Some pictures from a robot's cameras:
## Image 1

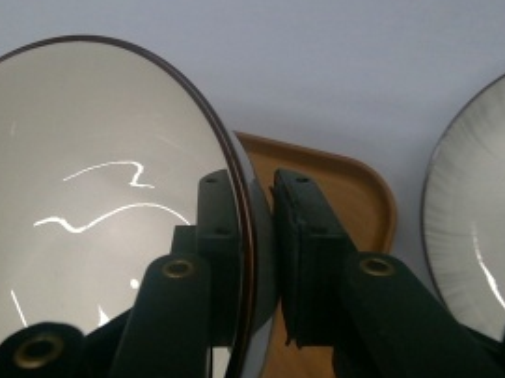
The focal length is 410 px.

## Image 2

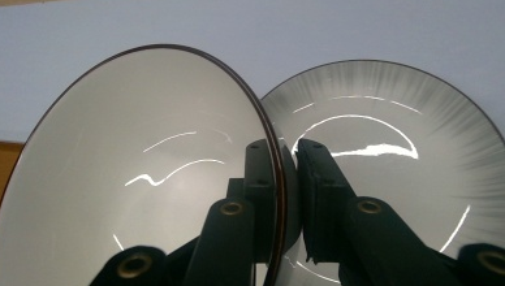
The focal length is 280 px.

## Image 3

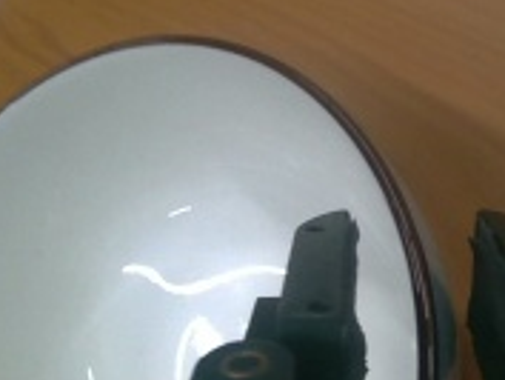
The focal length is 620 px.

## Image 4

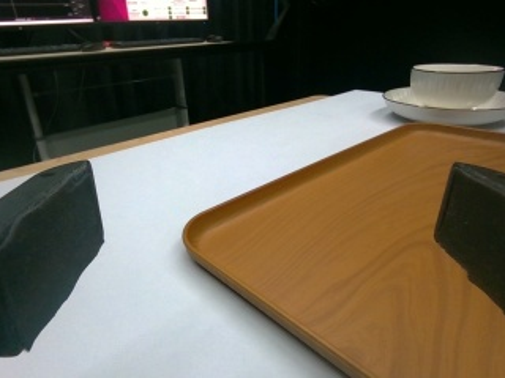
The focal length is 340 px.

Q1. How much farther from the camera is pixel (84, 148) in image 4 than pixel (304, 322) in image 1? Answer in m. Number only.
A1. 1.543

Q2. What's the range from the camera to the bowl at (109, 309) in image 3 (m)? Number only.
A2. 0.143

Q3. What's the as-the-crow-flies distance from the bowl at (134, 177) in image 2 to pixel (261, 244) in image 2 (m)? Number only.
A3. 0.112

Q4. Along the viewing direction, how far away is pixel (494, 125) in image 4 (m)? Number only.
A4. 0.465

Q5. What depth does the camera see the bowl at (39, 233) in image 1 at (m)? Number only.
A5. 0.153

